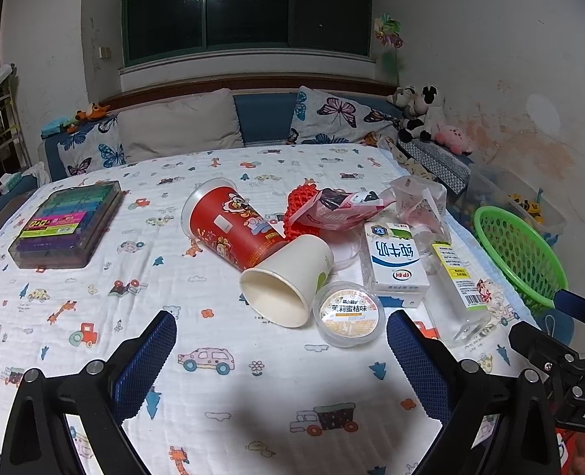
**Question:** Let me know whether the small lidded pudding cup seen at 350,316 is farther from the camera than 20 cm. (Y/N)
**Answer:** Y

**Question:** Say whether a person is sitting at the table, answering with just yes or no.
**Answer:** No

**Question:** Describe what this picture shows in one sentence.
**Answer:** Several packaged items, including a red cylindrical container and a round lidded cup, sit on a white table covering printed with small vehicles, with a gripper's dark pads in the foreground and cushions and stuffed toys behind.

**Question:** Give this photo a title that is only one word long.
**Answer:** Snacks

